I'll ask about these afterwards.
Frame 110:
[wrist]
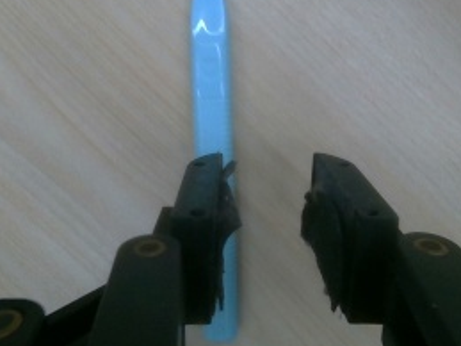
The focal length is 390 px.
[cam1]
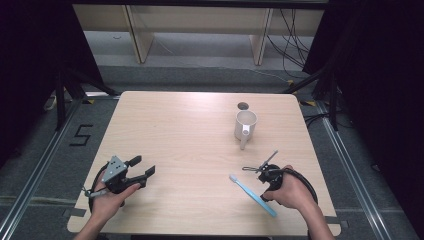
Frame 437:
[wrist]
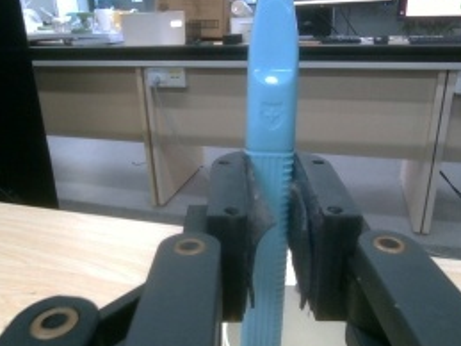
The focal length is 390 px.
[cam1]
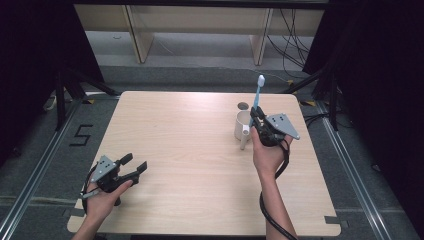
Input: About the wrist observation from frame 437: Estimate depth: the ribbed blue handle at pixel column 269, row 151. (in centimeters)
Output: 9.6
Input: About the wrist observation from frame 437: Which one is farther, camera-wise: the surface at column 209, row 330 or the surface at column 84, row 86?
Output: surface at column 84, row 86
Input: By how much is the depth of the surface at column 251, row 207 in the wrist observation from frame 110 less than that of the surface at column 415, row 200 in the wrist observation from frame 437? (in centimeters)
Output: 150.2
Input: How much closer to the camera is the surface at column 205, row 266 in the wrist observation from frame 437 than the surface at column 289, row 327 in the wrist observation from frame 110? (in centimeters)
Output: 8.4
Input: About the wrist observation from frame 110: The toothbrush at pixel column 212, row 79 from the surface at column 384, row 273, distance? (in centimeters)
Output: 8.0
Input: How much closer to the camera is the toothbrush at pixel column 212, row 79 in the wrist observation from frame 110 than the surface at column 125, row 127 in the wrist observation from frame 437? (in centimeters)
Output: 163.6
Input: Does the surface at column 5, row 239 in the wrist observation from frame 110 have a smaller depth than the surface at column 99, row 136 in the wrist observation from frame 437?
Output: Yes
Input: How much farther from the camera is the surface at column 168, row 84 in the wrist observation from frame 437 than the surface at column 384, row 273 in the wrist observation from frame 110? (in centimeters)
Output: 156.1
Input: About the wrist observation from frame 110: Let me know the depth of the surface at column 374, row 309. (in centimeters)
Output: 7.6
